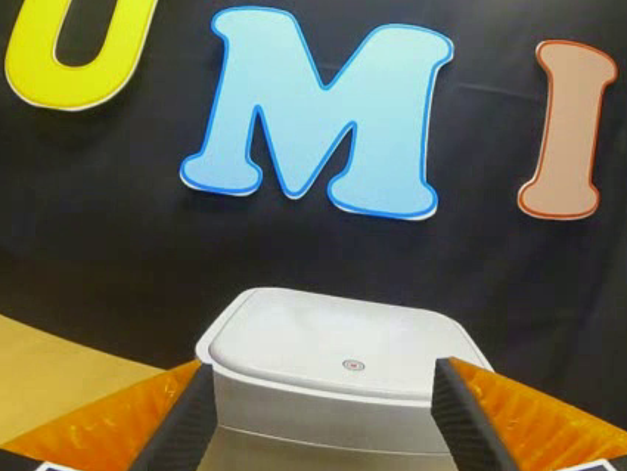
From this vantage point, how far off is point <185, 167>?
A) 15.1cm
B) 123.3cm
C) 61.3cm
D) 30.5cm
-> C
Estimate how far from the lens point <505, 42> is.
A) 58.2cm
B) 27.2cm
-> A
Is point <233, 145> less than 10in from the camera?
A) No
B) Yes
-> A
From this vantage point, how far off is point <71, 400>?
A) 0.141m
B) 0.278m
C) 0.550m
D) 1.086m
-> C
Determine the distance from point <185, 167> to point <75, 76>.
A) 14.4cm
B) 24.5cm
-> B
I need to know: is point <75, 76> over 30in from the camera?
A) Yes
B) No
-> B
